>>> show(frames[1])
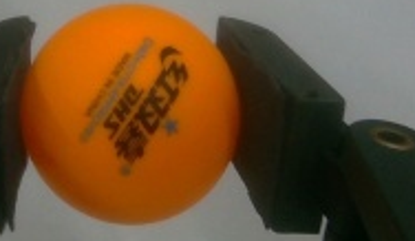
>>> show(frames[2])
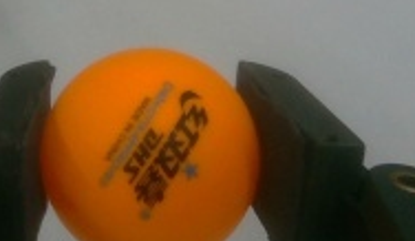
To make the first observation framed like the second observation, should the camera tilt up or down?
up
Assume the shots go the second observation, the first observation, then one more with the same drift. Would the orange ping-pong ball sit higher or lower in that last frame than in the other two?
higher
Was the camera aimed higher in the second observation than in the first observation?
yes
